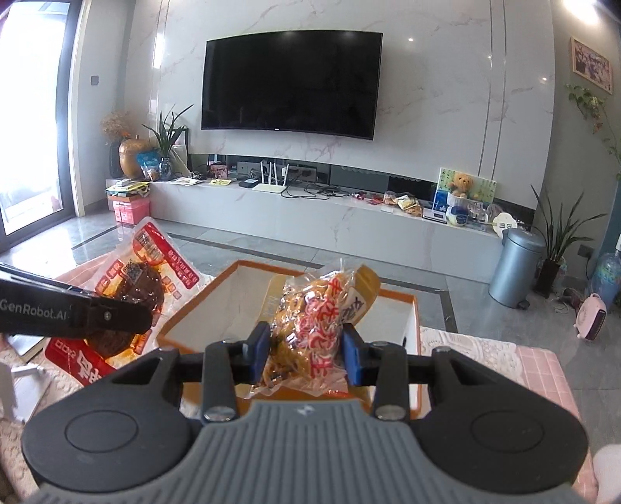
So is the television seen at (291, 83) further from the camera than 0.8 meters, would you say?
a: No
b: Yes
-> b: Yes
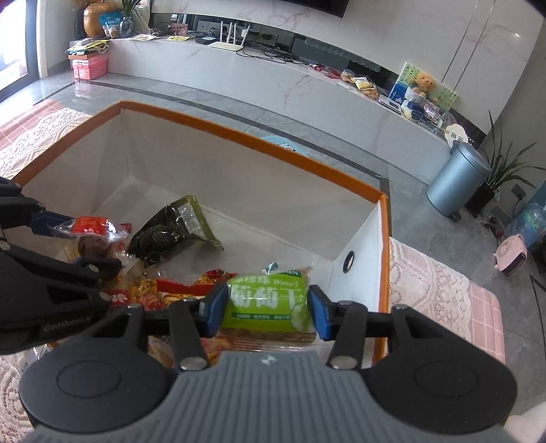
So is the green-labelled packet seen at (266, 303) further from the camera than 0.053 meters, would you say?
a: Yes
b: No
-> a: Yes
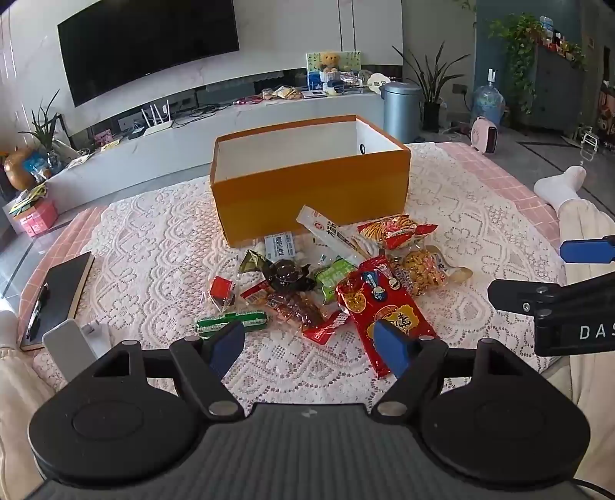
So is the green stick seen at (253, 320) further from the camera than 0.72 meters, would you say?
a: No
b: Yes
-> a: No
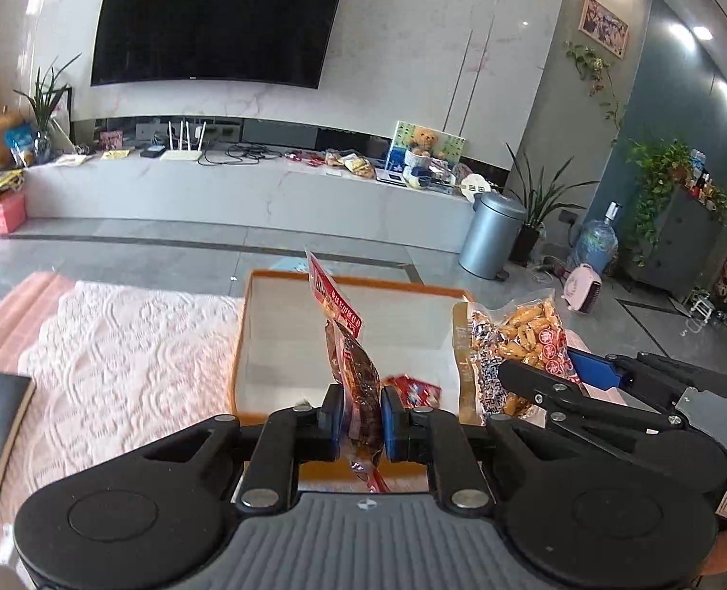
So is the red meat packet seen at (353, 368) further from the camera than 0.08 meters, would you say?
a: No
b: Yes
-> b: Yes
